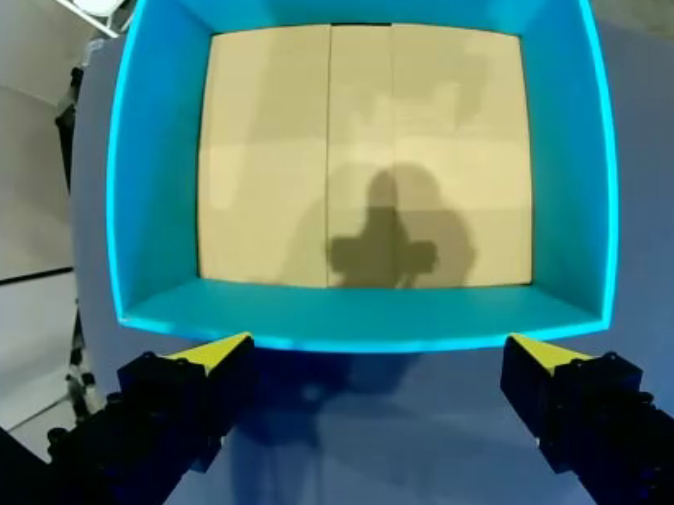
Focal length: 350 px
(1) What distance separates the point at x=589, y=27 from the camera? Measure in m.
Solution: 0.16m
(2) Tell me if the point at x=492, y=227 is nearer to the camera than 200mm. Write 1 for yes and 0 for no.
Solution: 0
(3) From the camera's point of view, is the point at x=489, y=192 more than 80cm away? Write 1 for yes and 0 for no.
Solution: 0
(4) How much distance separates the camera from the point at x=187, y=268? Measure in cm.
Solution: 34cm
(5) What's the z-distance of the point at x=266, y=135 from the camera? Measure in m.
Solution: 0.34m
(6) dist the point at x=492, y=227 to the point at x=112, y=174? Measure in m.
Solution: 0.35m
